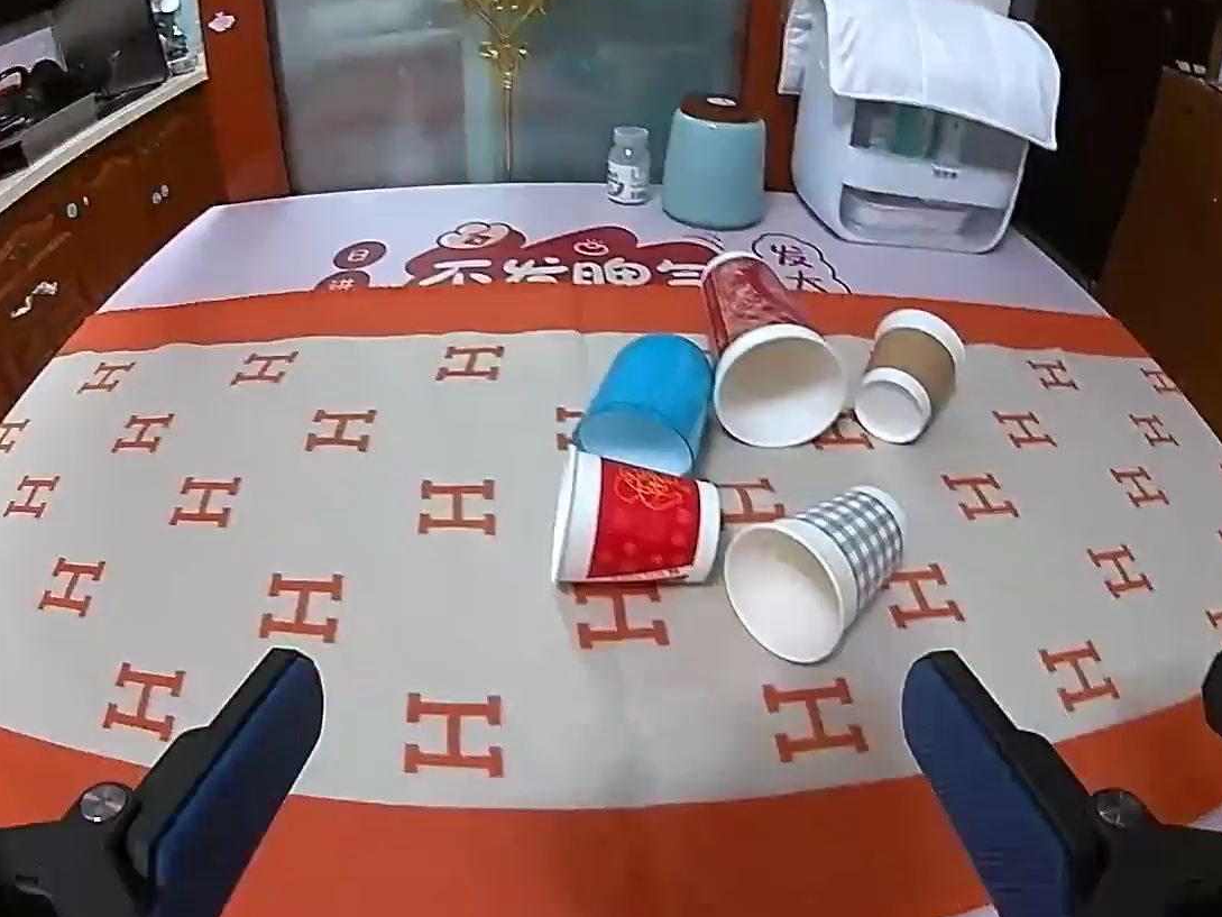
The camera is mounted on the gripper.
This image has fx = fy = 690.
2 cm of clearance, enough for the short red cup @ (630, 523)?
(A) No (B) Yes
(A) No

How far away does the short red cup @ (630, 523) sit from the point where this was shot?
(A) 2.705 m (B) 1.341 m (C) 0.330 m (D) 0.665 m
(C) 0.330 m

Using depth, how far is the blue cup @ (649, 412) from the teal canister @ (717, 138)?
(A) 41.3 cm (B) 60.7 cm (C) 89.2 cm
(A) 41.3 cm

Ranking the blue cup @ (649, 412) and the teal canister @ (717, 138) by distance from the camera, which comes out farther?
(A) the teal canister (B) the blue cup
(A) the teal canister

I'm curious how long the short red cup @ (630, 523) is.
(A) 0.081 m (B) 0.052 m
(A) 0.081 m

